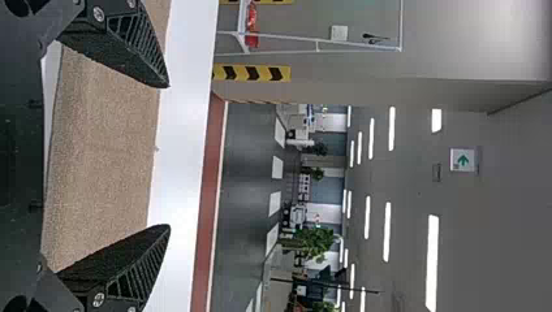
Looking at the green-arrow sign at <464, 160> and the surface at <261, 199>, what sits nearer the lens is the green-arrow sign at <464, 160>.
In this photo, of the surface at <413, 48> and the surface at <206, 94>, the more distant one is the surface at <413, 48>.
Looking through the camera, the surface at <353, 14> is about 2.18 m away.
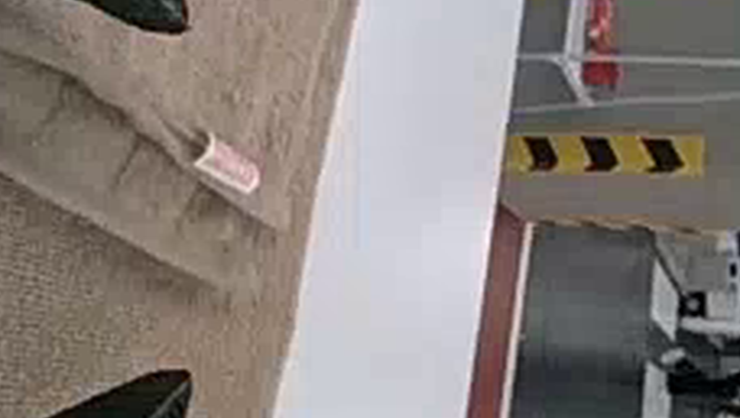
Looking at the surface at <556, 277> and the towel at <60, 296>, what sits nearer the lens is the towel at <60, 296>.
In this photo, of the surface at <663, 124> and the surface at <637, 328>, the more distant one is the surface at <637, 328>.
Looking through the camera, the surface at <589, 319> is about 4.18 m away.
